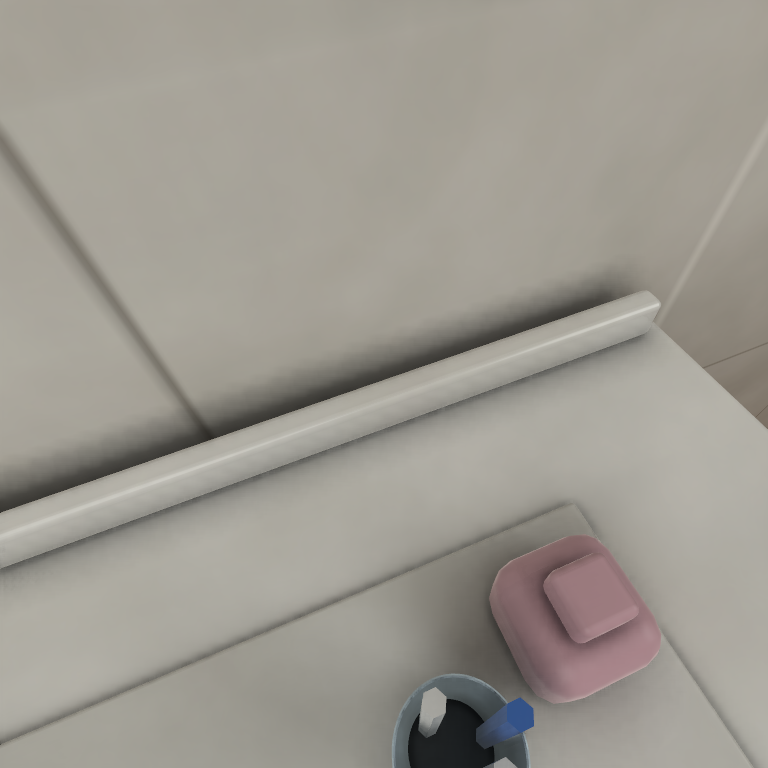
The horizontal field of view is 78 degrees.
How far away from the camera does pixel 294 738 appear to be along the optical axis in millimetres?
330

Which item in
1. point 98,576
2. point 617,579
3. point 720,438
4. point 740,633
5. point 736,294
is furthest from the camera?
point 736,294

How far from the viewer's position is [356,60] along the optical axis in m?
0.28

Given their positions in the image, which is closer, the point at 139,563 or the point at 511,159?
the point at 511,159

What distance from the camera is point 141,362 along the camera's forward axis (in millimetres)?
385

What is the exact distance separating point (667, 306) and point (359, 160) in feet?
1.66

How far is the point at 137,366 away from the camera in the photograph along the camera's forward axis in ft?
1.27

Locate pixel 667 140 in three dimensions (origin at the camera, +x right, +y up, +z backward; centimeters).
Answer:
(25.0, 21.5, -41.4)

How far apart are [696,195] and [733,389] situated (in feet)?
2.29

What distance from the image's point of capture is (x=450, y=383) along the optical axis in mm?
466

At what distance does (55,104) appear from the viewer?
24.3 cm

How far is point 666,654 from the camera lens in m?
0.34

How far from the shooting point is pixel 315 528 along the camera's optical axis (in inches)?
16.93

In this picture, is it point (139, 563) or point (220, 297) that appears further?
point (139, 563)

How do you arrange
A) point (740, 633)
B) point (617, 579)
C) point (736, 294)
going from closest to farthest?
point (617, 579) → point (740, 633) → point (736, 294)

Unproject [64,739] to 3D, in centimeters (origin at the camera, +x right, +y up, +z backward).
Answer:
(-23.0, -25.6, -33.9)

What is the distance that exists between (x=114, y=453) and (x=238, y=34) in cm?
37.2

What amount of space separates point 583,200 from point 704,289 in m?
0.33

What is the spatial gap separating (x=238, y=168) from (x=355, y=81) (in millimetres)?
90

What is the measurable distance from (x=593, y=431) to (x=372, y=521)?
238mm

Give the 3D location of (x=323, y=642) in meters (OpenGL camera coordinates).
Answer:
(-0.047, -0.201, -0.365)

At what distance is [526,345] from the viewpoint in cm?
48.0

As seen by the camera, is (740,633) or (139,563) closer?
(740,633)
